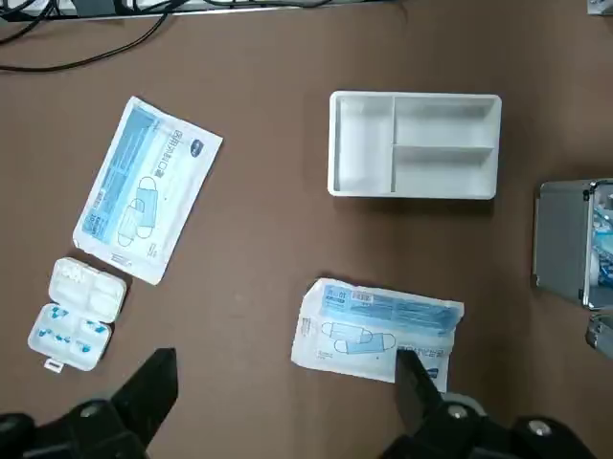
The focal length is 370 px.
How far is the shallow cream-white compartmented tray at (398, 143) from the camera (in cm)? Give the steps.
True span ≈ 23.5 cm
Edges: (329, 143), (498, 147)
Span in the image = √((498 - 329)² + (147 - 143)²) = 169 px
Distance from the camera = focal length × true span / span in the image = 370 × 23.5 / 169 = 51.4 cm
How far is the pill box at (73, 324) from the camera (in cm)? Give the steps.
True span ≈ 17.5 cm
Edges: (56, 372), (94, 269)
Span in the image = √((94 - 56)² + (372 - 269)²) = 110 px
Distance from the camera = focal length × true span / span in the image = 370 × 17.5 / 110 = 58.9 cm
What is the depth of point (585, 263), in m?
0.44
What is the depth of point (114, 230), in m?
0.56
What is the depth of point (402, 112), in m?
0.54
